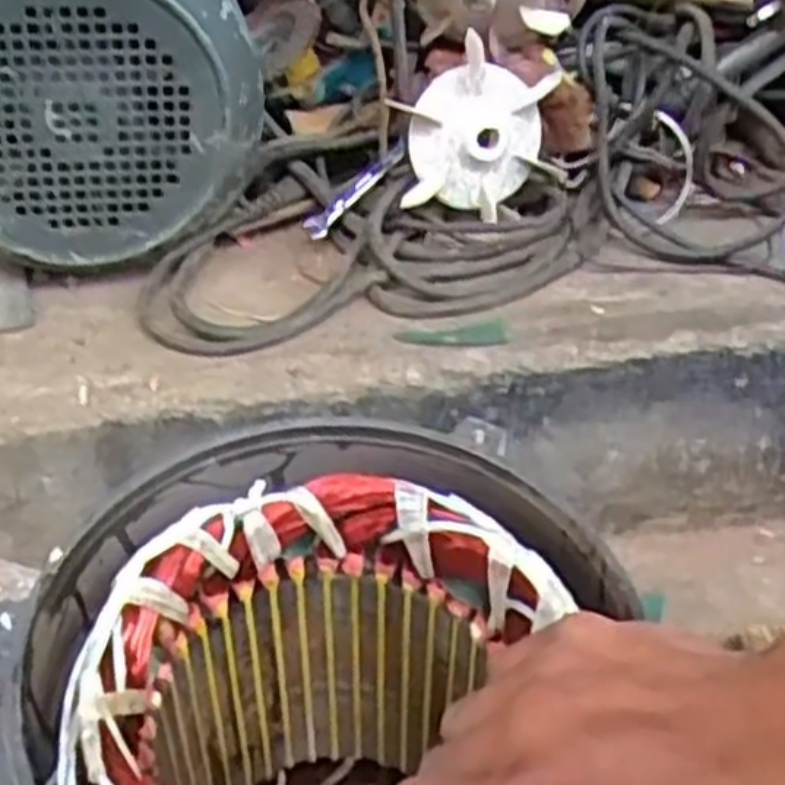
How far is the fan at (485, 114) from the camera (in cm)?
69.4
